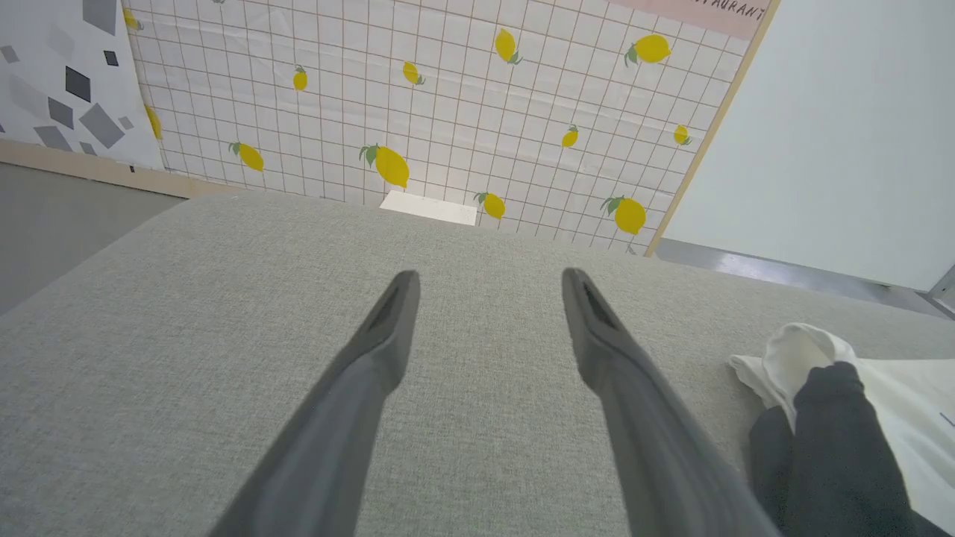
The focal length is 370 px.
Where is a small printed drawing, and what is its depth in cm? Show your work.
Position in the image: (383, 157)
Edges: (366, 146), (407, 180)
Span in the image = √((407 − 366)² + (180 − 146)²) = 53 px
True span ≈ 12.3 cm
Depth = focal length × true span ÷ span in the image = 370 × 12.3 ÷ 53 = 85.9 cm
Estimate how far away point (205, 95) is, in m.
0.82
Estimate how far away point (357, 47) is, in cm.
75.6
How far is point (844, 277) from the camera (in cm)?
120.8
